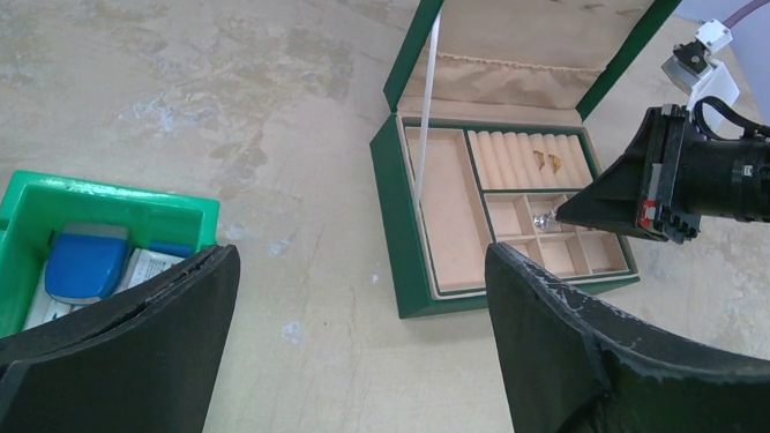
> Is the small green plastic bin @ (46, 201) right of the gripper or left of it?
Left
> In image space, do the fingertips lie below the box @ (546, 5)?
Yes
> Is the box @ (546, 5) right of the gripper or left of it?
Right
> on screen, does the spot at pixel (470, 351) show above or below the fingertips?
Below
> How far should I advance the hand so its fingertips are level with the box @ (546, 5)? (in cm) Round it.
30cm
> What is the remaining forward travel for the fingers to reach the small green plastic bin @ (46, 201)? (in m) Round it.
0.11m
